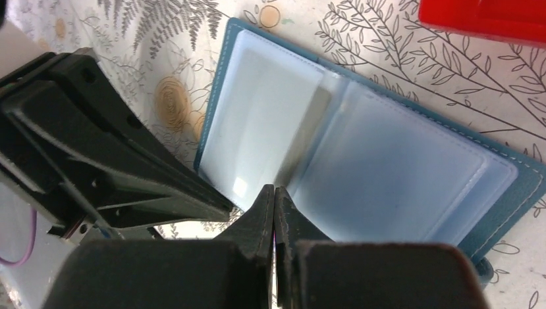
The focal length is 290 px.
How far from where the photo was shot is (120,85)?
9.35 inches

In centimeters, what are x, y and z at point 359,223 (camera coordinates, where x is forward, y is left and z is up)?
(13.0, -4.0, -3.2)

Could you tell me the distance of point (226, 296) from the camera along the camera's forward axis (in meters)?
0.032

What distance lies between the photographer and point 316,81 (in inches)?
5.24

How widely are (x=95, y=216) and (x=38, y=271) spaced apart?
439mm

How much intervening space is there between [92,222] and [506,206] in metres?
0.220

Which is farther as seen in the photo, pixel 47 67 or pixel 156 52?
pixel 156 52

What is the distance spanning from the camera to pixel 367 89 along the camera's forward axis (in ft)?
0.406

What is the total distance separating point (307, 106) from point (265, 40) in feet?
0.136

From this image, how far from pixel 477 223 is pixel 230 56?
0.457 feet

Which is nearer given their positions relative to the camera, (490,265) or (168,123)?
(490,265)

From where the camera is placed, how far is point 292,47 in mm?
142

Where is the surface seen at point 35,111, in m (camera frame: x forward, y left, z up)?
(0.128, 0.107, 0.019)

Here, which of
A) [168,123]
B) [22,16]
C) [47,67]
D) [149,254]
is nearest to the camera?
[149,254]

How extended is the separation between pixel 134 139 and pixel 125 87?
0.094 meters

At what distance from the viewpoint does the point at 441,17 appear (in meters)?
0.082

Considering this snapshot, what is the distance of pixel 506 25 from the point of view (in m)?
0.075

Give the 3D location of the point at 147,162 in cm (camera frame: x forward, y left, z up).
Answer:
(16.4, 7.2, -0.4)

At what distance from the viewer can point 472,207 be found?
102 mm

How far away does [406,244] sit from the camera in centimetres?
3.2

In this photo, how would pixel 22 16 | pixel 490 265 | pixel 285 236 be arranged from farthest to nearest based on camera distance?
pixel 22 16 > pixel 490 265 > pixel 285 236

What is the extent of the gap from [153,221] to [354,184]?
0.133 metres

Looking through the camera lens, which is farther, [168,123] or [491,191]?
[168,123]
